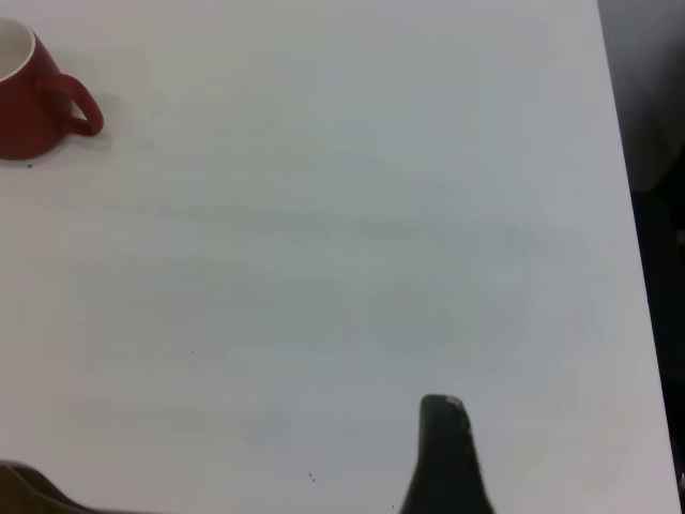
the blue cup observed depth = blue cup not visible
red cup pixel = (28,96)
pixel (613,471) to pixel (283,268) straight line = 281 millimeters
